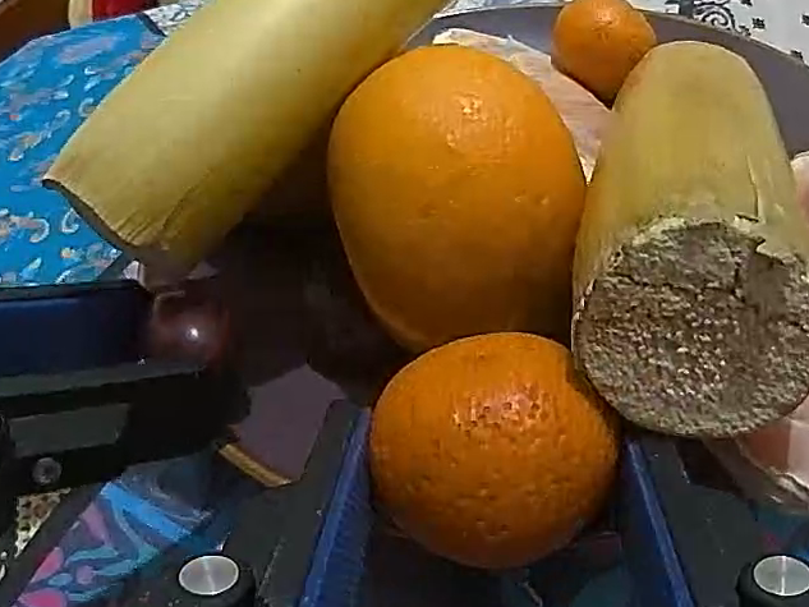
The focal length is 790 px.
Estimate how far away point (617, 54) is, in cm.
22.5
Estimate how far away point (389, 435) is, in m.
0.110
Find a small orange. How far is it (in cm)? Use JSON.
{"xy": [492, 446], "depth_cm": 10.3}
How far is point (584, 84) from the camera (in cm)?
23.1
